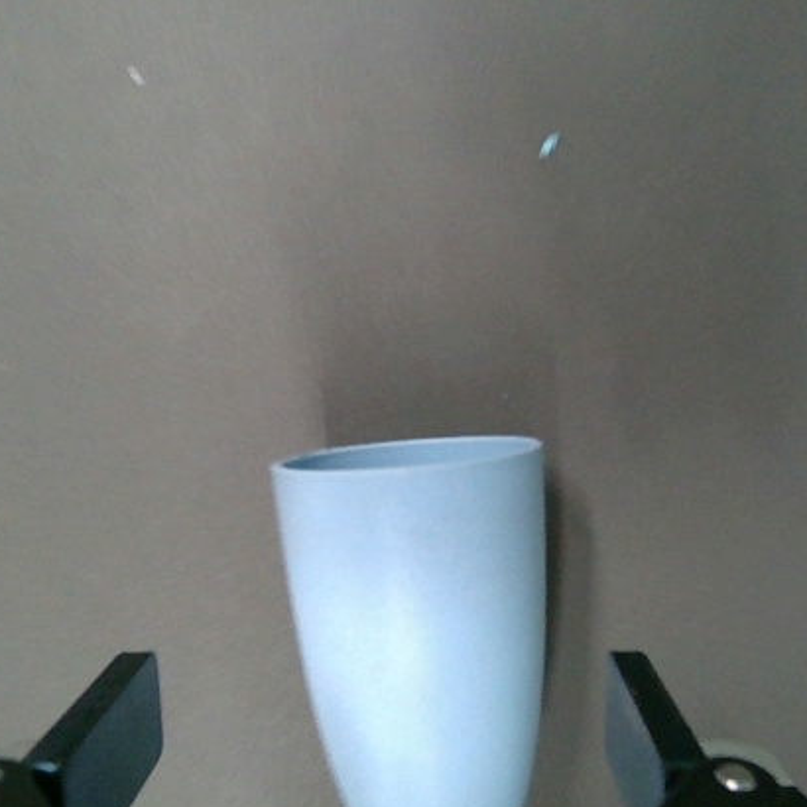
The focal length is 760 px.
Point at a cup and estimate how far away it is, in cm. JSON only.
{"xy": [410, 536], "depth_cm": 19.1}
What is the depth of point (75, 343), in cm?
26.9
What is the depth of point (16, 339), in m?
0.270
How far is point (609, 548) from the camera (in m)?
0.258
